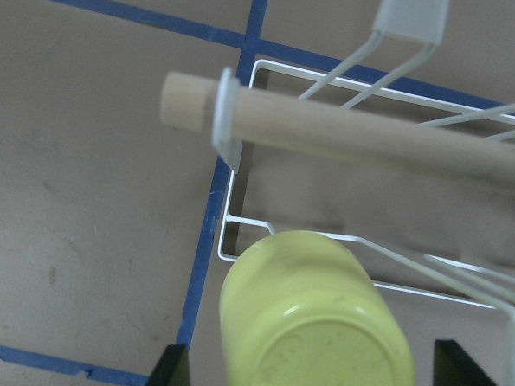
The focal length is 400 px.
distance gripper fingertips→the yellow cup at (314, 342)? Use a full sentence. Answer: The separation between the fingertips and the yellow cup at (314, 342) measures 4.8 centimetres.
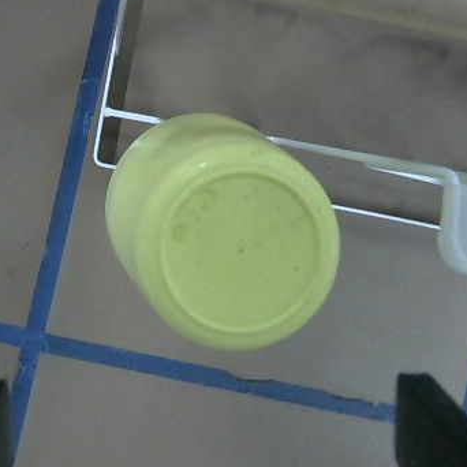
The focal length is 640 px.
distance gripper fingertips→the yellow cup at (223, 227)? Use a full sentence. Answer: The separation between the fingertips and the yellow cup at (223, 227) measures 4.2 centimetres.
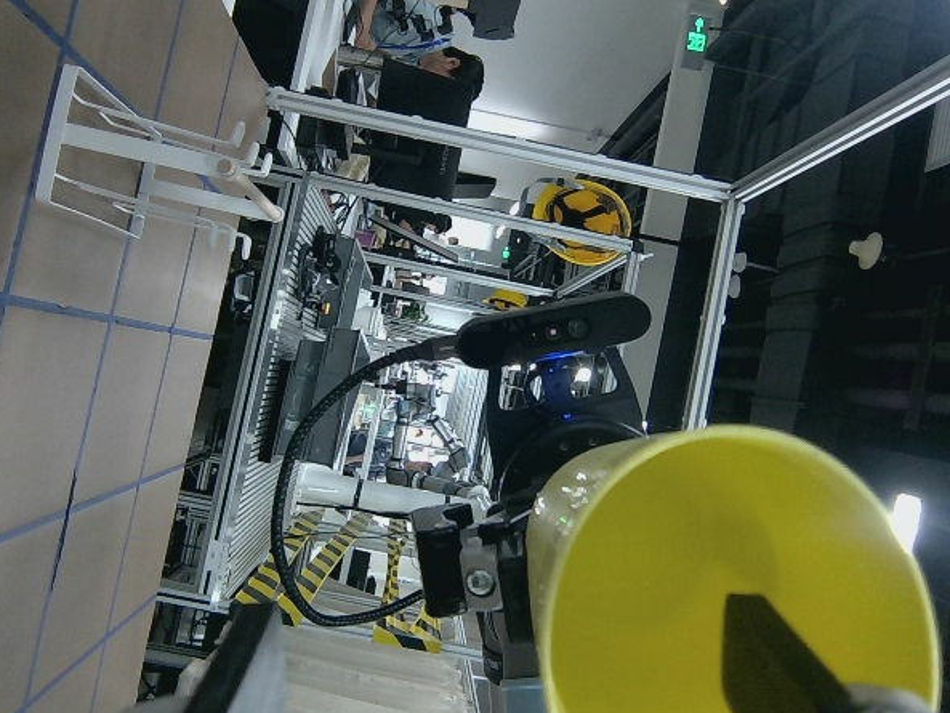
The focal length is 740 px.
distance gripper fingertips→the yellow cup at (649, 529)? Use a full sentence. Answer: The separation between the fingertips and the yellow cup at (649, 529) measures 6.6 centimetres.
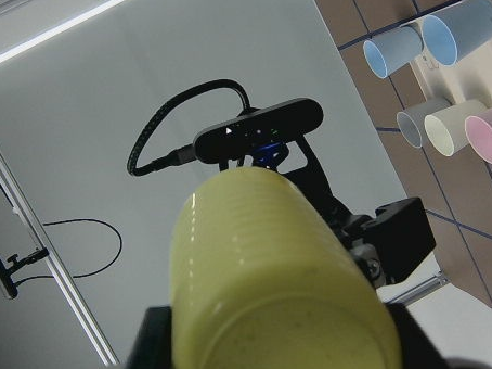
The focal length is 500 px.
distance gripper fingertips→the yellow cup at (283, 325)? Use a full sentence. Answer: The separation between the fingertips and the yellow cup at (283, 325) measures 5.1 centimetres.
